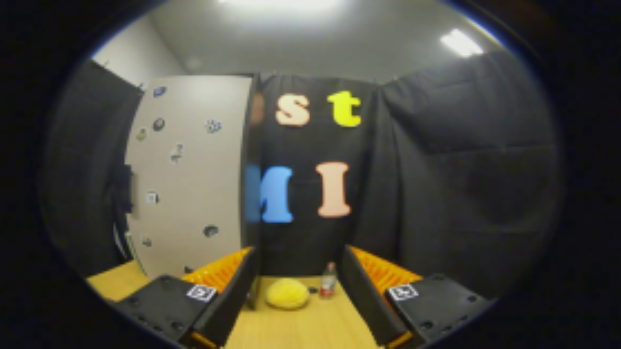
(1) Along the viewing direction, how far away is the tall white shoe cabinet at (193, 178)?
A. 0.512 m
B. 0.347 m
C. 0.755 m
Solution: B. 0.347 m
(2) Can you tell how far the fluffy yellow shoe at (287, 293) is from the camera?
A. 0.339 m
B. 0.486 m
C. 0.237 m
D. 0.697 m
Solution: B. 0.486 m
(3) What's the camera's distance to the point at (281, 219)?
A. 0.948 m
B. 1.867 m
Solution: A. 0.948 m
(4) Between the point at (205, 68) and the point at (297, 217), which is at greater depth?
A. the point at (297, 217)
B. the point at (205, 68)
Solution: B. the point at (205, 68)
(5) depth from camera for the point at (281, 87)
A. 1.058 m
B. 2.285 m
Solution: A. 1.058 m
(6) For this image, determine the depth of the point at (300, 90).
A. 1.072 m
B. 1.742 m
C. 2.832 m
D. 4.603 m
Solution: A. 1.072 m
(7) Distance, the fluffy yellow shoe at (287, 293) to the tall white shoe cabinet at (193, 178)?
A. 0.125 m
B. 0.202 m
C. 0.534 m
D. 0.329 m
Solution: C. 0.534 m
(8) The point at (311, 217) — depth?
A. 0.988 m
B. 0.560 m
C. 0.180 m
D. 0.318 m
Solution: A. 0.988 m
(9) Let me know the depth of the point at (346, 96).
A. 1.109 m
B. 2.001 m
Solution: A. 1.109 m
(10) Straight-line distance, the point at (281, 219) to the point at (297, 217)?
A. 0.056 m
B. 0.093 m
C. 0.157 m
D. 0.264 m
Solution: B. 0.093 m
